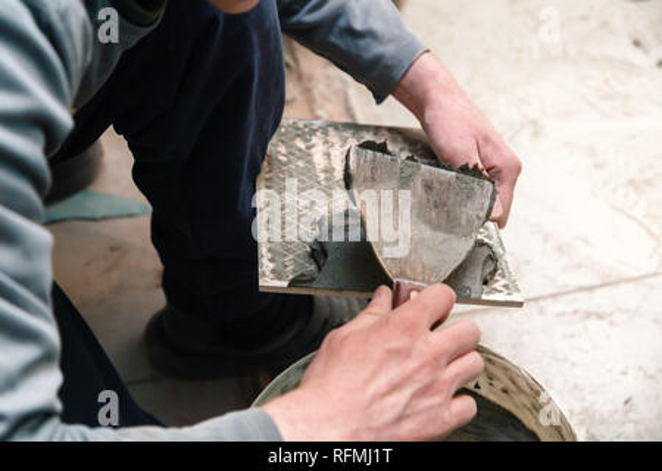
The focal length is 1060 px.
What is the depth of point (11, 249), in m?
0.585
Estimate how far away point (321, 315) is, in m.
1.086
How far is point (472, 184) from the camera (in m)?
0.821
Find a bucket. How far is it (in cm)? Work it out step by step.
Position in the image: (492, 396)
Edges: (274, 379), (562, 414)
Size in pixels = √((562 - 274)² + (414 - 379)²) = 290 px
Actual size ≈ 23.5 cm
Distance = focal length · actual size / size in pixels = 1060 · 23.5 / 290 = 85.9 cm
